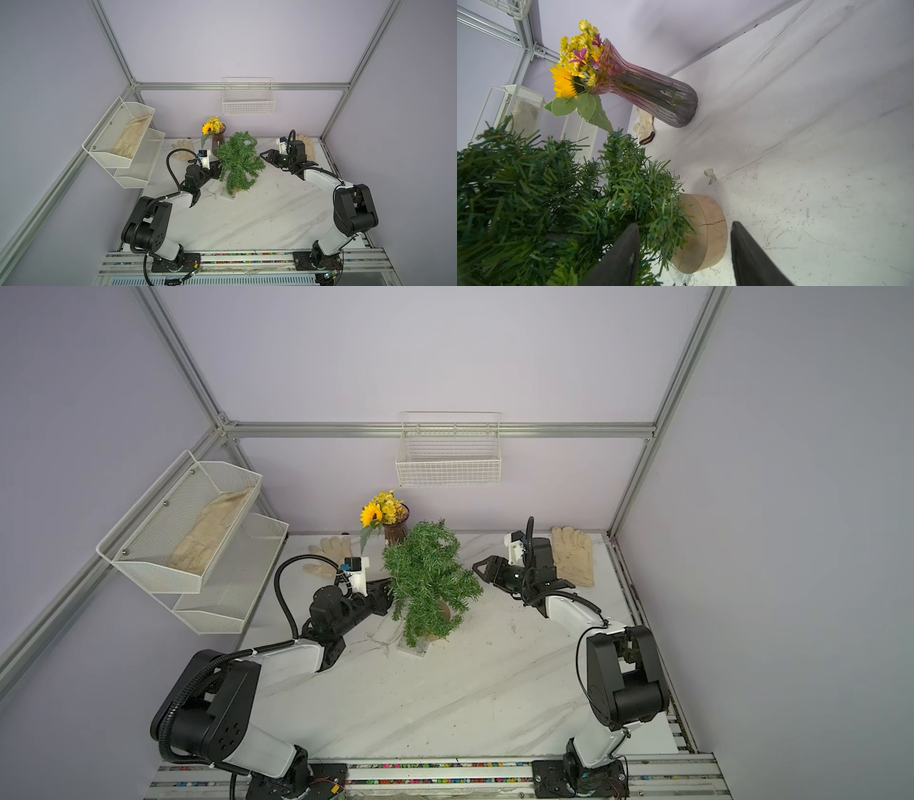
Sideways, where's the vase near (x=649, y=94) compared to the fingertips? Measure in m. 0.071 meters left.
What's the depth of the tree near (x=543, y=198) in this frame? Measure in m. Approximately 0.143 meters.
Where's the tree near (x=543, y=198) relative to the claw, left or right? Left.
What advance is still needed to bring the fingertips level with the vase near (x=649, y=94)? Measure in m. Approximately 0.269 meters.
